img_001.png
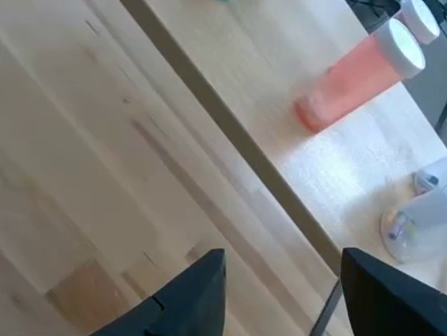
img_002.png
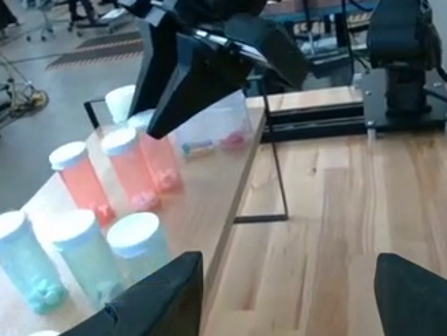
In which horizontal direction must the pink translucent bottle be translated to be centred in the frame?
right
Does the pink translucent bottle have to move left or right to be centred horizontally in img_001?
left
